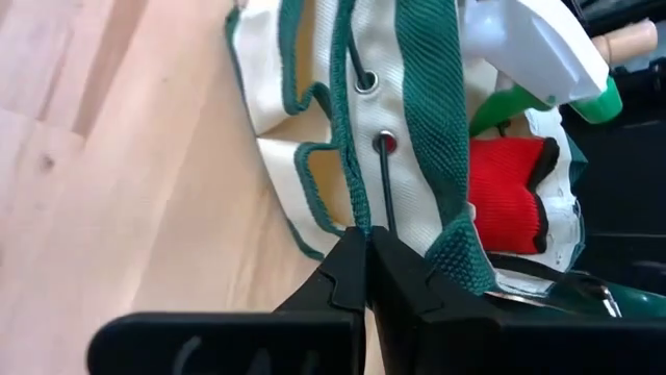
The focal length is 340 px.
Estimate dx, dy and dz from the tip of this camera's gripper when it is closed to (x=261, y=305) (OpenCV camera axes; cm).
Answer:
(-5.7, 5.4, 10.4)

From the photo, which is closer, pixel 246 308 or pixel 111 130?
pixel 111 130

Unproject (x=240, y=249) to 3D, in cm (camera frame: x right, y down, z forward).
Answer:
(-5.8, 3.6, 20.7)

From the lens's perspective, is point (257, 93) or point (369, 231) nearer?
point (369, 231)

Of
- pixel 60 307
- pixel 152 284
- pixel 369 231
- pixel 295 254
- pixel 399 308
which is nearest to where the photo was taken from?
pixel 399 308

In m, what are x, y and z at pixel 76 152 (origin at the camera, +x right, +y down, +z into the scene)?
(-0.122, -0.018, 0.157)

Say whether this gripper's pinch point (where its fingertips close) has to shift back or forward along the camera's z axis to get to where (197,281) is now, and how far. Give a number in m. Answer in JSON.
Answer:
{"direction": "forward", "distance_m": 0.080}

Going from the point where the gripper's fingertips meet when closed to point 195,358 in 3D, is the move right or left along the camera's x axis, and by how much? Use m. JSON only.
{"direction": "left", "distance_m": 0.025}

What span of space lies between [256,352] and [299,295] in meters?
0.029

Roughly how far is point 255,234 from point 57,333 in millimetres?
104

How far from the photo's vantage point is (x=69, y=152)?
155 mm

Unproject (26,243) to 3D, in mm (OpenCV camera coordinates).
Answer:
(-134, 23, 145)

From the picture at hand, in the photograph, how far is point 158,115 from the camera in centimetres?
18.0

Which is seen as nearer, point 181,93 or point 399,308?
point 399,308

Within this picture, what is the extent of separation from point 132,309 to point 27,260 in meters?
0.049

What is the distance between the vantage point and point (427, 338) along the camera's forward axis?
5.5 cm

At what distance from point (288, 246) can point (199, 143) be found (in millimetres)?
87

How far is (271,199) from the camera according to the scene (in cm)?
22.1

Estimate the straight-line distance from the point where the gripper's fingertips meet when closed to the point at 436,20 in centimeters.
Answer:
8.0

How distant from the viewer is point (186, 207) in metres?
0.188

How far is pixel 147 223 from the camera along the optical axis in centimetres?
17.5

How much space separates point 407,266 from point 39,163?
6.59 inches

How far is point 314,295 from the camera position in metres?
0.064

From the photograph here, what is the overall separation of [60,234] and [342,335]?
0.566ft

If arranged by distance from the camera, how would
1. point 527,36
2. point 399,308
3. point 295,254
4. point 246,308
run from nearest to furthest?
point 399,308
point 527,36
point 246,308
point 295,254

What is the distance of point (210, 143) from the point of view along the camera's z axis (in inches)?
7.77

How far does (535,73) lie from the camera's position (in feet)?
0.454
